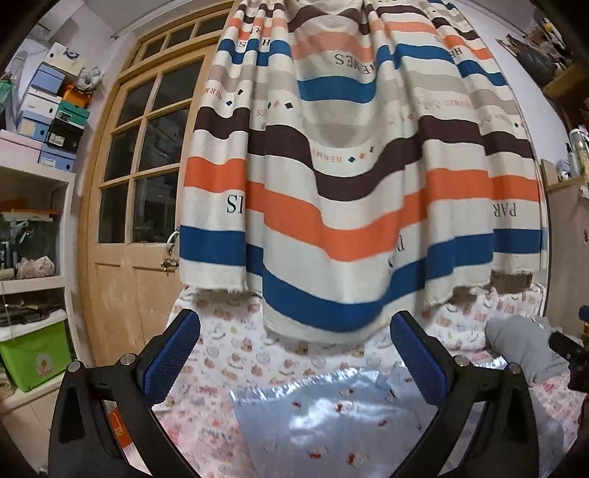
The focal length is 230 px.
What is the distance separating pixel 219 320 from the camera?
18.84 inches

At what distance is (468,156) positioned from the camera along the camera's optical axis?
1.132ft

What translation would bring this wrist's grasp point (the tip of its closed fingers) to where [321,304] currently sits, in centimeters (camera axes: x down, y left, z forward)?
(6.2, -4.8, 23.6)

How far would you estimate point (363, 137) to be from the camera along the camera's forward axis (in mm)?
454

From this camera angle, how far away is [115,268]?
2.378ft

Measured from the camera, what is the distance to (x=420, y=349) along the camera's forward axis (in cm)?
7.4

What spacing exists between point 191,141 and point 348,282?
421mm

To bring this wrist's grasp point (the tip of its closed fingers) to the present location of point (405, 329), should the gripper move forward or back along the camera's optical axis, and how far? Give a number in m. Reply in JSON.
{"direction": "back", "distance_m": 0.042}

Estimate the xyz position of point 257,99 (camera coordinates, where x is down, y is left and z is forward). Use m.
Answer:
(-0.359, 0.087, 0.461)

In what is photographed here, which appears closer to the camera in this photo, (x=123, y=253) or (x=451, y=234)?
(x=451, y=234)

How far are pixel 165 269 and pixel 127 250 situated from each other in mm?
220

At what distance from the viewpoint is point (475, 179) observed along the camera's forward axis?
0.345m

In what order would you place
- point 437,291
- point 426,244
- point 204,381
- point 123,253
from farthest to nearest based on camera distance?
point 123,253
point 204,381
point 426,244
point 437,291

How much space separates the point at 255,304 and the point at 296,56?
2.025ft

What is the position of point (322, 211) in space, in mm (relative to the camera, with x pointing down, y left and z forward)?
(-66, -56, 420)

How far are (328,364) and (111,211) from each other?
1.014 meters

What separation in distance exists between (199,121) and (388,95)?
40.1 centimetres

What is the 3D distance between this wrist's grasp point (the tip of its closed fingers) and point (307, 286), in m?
0.239

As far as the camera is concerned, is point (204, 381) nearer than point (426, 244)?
No

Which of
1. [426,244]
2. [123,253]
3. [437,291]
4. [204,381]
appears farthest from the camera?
[123,253]

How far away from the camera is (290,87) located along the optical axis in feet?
1.245

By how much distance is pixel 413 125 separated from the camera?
1.322 ft

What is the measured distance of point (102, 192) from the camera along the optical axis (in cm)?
75.6

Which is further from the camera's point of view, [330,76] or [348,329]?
[330,76]

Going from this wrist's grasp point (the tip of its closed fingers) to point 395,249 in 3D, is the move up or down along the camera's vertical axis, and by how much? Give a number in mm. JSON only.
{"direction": "up", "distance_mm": 29}

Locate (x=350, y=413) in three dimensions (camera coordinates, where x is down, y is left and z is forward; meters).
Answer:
(0.262, -0.090, 0.275)

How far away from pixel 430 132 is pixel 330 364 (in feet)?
1.762
